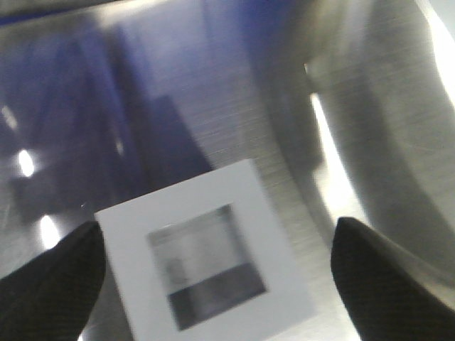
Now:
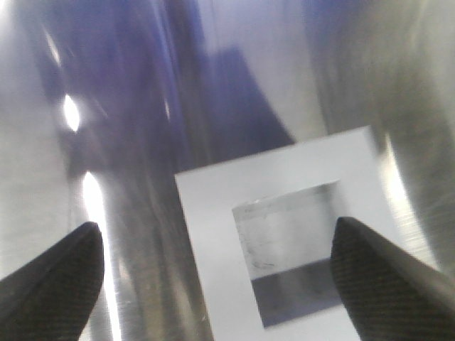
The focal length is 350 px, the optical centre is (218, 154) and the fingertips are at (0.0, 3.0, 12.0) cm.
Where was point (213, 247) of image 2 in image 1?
[132, 270]
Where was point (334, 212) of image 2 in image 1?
[234, 230]
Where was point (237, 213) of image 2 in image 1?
[153, 238]
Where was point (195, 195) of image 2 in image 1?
[115, 226]
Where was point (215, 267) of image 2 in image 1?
[135, 287]
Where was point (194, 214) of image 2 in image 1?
[115, 243]
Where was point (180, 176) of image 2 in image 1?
[102, 212]
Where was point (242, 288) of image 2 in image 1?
[159, 303]
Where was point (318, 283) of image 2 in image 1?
[224, 290]
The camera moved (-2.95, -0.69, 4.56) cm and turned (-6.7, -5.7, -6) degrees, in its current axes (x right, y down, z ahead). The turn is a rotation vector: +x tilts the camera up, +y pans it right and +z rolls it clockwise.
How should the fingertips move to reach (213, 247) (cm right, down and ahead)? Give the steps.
Match in image 1: (132, 270)
Lens distortion: small
With the camera's turn undone = (132, 270) rotated by (6.7, 5.7, 6) degrees = (161, 217)
Shift in x = 161 - 213 = -52 px
Pixels from centre = 161 - 218 = -57 px
Depth = (focal length * move right - pixels from centre * move ahead) / shift = (350 * (-2.95) - (-57) * 4.56) / (-52) = (-1032.5 - (-259.92)) / (-52) = -772.58 / (-52) = 14.9 cm
Right of the camera = (x - centre x) * depth / focal length = (213 - 218) * 14.9 / 350 = -0.2 cm
Down from the camera = (y - centre y) * depth / focal length = (247 - 154) * 14.9 / 350 = 4.0 cm
Offset = (right, down, depth) - fingertips = (-0.2, 4.0, 14.9) - (0.0, 3.0, 12.0) = (-0.2, 1.0, 2.9) cm
If I closed now, would that point be between the fingertips? no
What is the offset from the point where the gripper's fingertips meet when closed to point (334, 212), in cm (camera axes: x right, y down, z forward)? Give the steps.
Match in image 1: (234, 230)
Lens distortion: small
With the camera's turn undone = (234, 230) rotated by (6.7, 5.7, 6) degrees = (263, 192)
Shift in x = 263 - 334 = -71 px
Pixels from centre = 263 - 218 = 45 px
Depth = (focal length * move right - pixels from centre * move ahead) / shift = (350 * (-2.95) - 45 * 4.56) / (-71) = (-1032.5 - 205.2) / (-71) = -1237.7 / (-71) = 17.4 cm
Right of the camera = (x - centre x) * depth / focal length = (334 - 218) * 17.4 / 350 = 5.8 cm
Down from the camera = (y - centre y) * depth / focal length = (212 - 154) * 17.4 / 350 = 2.9 cm
Offset = (right, down, depth) - fingertips = (5.8, 2.9, 17.4) - (0.0, 3.0, 12.0) = (5.8, -0.1, 5.4) cm
If I closed now, would that point be between the fingertips? no
